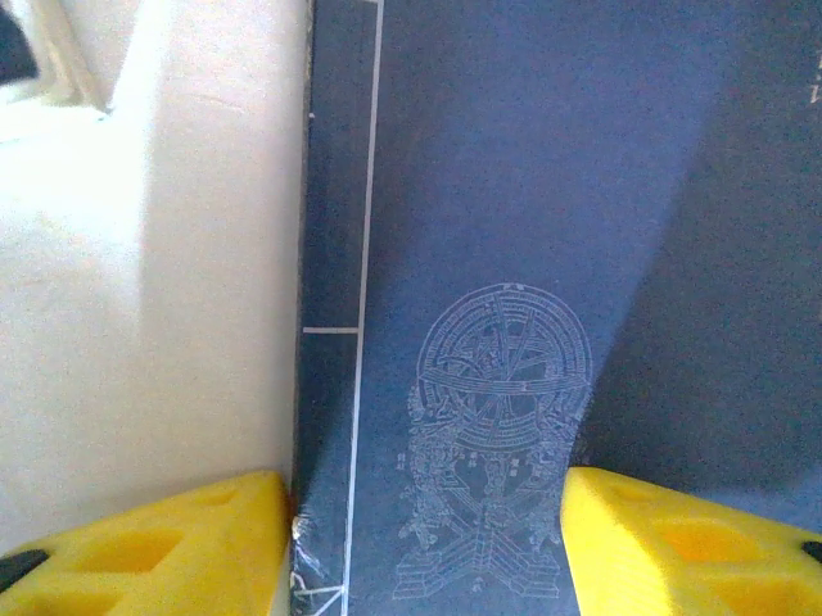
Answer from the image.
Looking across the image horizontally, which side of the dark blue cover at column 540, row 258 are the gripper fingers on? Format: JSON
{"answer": "left"}
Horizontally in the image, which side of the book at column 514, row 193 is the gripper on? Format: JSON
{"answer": "left"}
